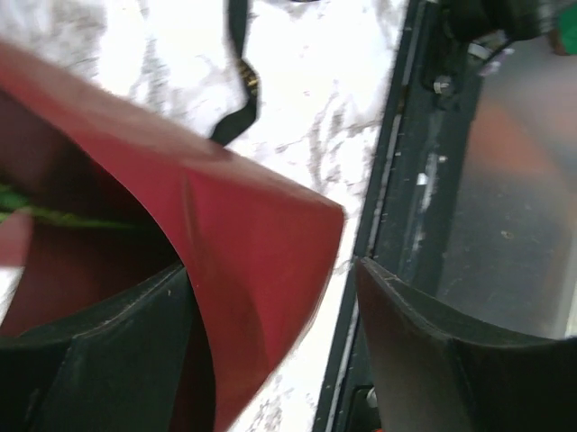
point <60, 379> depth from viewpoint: 0.060 metres
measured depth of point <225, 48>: 0.353 metres
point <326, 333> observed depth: 0.439 metres
